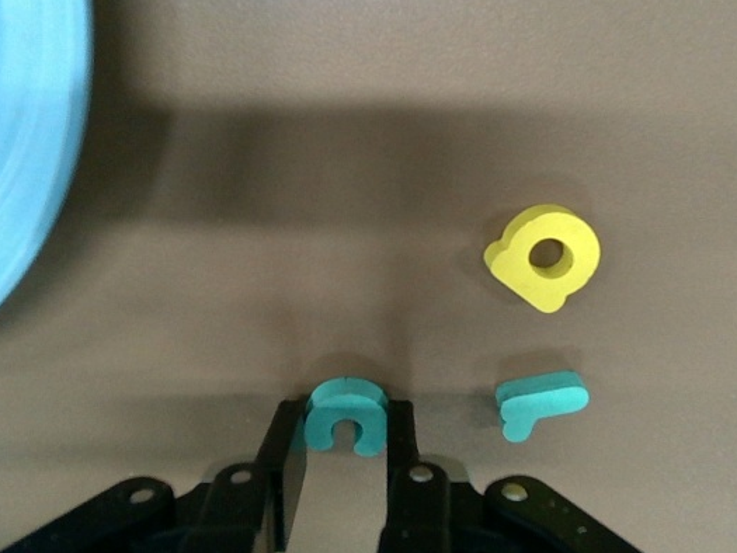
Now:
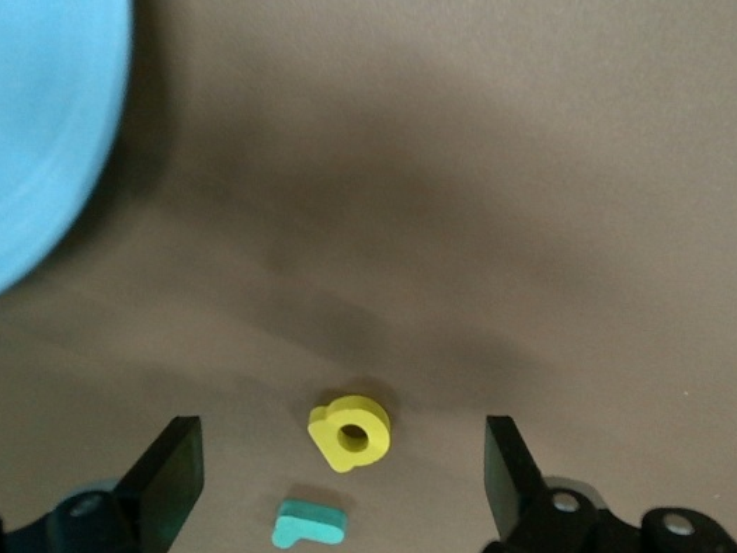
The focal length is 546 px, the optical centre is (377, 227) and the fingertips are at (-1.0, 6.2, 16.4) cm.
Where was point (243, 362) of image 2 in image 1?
[380, 242]
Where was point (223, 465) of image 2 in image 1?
[412, 379]
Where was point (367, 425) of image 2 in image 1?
[561, 232]
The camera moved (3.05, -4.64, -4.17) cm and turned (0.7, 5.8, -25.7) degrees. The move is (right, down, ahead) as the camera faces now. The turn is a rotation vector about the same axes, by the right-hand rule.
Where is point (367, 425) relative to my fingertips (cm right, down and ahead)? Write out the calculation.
Match in image 1: (561, 232)
Lens distortion: small
Without the rotation = (561, 232) rotated by (-0.7, -5.8, 25.7) degrees = (482, 303)
Shift in y = 303 - 425 = -122 px
Pixels from centre = 303 - 227 = 76 px
Depth = (focal length × move down - pixels from centre × move ahead) / shift = (546 × (-4.64) - 76 × (-4.17)) / (-122) = (-2533.44 - (-316.92)) / (-122) = -2216.52 / (-122) = 18.2 cm
Right of the camera = (x - centre x) × depth / focal length = (367 - 377) × 18.2 / 546 = -0.3 cm
Down from the camera = (y - centre y) × depth / focal length = (425 - 227) × 18.2 / 546 = 6.6 cm
Offset = (right, down, depth) - fingertips = (-0.3, 6.6, 18.2) - (-1.0, 6.2, 16.4) = (0.7, 0.4, 1.8) cm
Is that point where the fingertips would close? no
